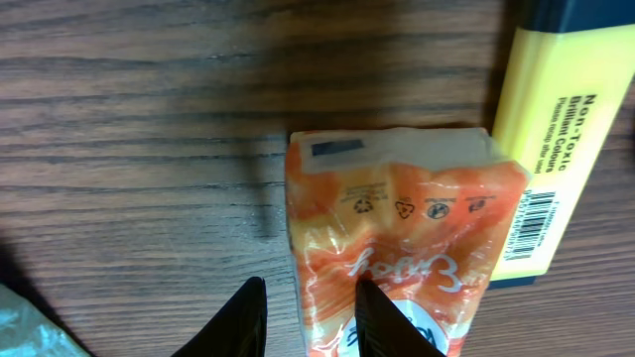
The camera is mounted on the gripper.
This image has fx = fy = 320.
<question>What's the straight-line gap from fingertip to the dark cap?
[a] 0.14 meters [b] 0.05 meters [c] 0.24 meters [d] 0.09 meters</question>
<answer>d</answer>
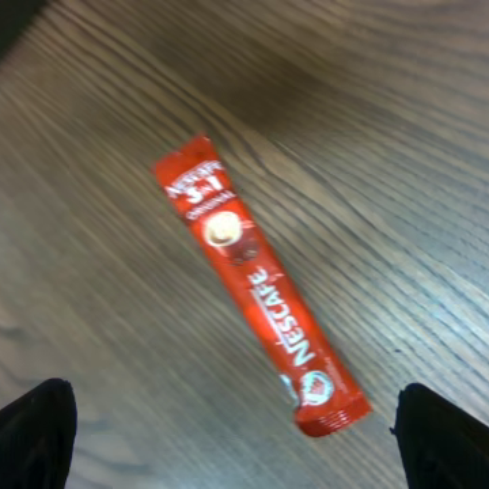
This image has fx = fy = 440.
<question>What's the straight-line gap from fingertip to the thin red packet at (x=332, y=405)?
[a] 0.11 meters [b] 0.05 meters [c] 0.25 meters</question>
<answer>a</answer>
